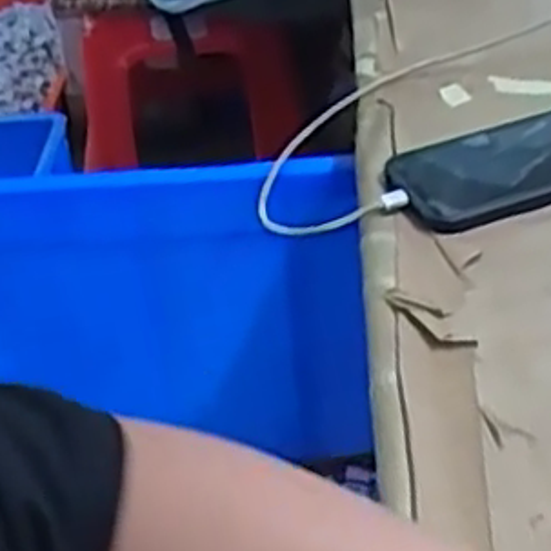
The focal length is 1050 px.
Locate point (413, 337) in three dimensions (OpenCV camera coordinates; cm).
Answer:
(7.3, 3.3, 55.8)

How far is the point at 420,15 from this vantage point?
84.4cm

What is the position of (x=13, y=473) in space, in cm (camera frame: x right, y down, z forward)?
(-8.1, 6.1, 32.6)

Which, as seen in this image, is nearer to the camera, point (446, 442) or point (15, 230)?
point (446, 442)

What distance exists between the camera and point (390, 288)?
58.9 centimetres

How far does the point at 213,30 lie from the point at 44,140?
0.348 m

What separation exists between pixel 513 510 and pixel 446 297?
0.145 metres

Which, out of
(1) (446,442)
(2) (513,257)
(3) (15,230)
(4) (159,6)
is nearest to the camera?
(1) (446,442)

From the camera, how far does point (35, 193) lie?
78.3cm

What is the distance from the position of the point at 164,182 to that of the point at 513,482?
0.384m

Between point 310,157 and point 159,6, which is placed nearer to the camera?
point 310,157

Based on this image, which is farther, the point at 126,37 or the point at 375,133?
the point at 126,37

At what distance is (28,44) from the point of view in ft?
7.267

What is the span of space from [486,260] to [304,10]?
0.874 metres

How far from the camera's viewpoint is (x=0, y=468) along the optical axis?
32.3 centimetres

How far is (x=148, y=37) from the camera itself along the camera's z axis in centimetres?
152.2

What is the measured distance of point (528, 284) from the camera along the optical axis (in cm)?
59.0

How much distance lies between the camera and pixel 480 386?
20.82 inches

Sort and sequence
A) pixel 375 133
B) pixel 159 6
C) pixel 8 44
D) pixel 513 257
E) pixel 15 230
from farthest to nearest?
pixel 8 44, pixel 159 6, pixel 15 230, pixel 375 133, pixel 513 257

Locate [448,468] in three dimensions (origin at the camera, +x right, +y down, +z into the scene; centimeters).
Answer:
(8.0, 8.9, 48.8)

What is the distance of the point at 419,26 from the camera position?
2.725ft

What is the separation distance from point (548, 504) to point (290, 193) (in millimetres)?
331

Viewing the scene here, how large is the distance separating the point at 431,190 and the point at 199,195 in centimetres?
20.4
